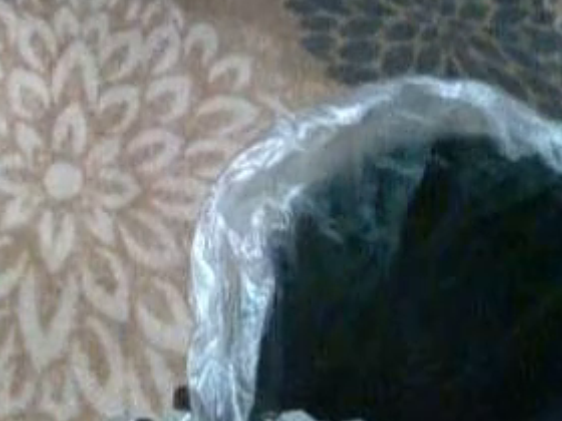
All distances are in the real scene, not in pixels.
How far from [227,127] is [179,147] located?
5.3 cm

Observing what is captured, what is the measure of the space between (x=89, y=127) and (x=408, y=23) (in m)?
0.386

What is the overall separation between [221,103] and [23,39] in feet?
0.631

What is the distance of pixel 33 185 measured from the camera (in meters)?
0.507

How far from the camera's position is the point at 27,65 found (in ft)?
1.849

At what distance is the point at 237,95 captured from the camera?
24.54 inches

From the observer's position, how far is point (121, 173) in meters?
0.539

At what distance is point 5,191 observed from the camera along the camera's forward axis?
49.6 centimetres

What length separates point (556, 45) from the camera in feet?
2.681

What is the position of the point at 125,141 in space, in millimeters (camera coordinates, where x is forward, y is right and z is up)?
(556, -137, 47)

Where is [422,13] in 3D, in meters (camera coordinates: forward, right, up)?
(0.775, 0.161, 0.174)

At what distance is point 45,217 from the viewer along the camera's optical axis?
496mm

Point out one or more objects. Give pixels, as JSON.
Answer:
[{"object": "bin", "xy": [506, 361]}]

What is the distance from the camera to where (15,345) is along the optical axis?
0.441 metres
